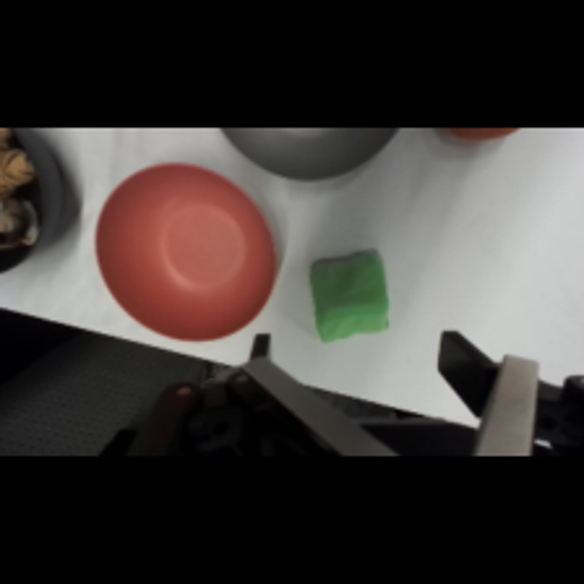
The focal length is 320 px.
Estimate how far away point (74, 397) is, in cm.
82.0
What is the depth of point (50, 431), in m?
0.73
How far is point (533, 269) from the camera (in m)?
0.35
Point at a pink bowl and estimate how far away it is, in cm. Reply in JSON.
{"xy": [186, 251], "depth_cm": 36.1}
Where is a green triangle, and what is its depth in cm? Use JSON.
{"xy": [350, 295], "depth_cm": 32.7}
